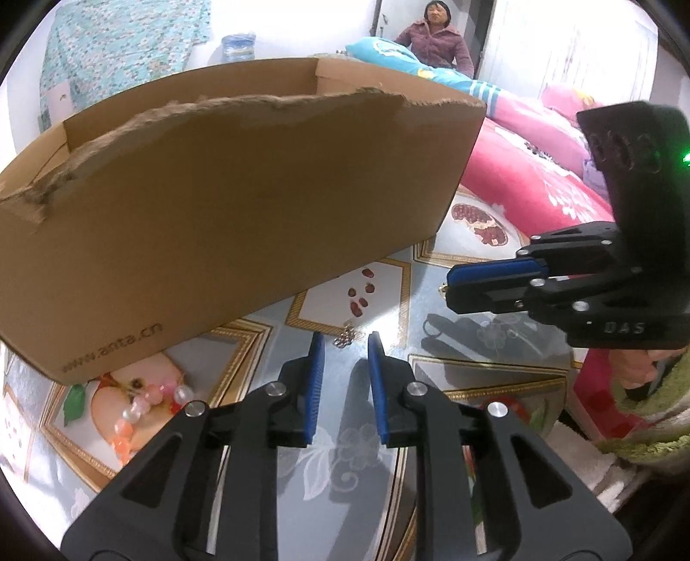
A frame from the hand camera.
Which is at a greater distance from the camera, point (443, 281) or point (229, 338)?
Answer: point (443, 281)
Report the point-to-point distance between point (523, 161) and point (229, 338). Give it in cm.
Answer: 42.7
Compute the depth of point (353, 200) in camera coordinates. Give it in cm.
Answer: 12.3
Point (523, 161) and point (327, 389): which of them is farther from the lens?
Answer: point (523, 161)
Need depth of point (310, 229) from the camera. Give it in cm.
Answer: 12.1
what depth is point (278, 325) at
Give it in cm.
Answer: 14.1
From point (278, 325), how far is point (327, 389)? Give it in cm.
Answer: 4.4
